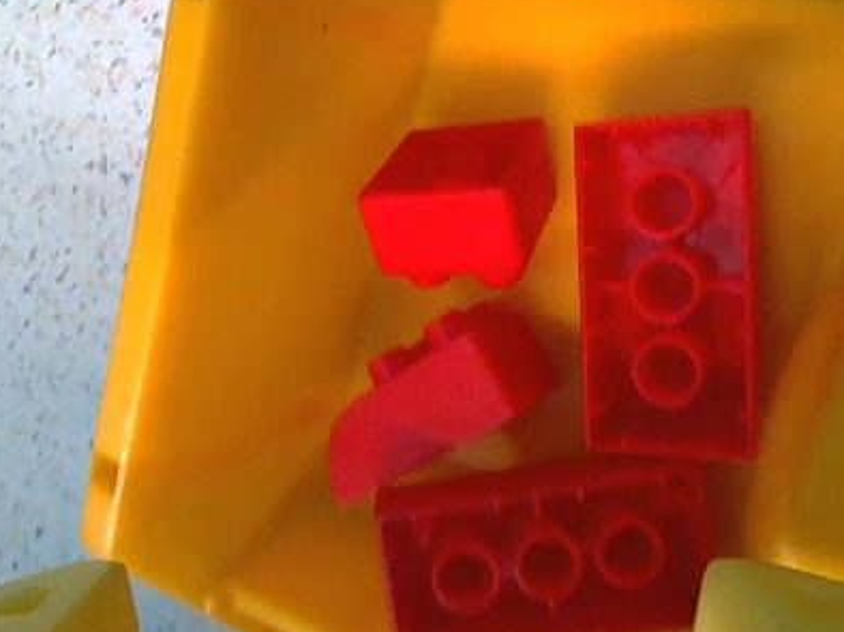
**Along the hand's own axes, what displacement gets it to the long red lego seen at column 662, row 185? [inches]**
Right: 1.9 inches / up: 0.8 inches / forward: 3.2 inches.

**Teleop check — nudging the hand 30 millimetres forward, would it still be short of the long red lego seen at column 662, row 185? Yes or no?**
Yes.

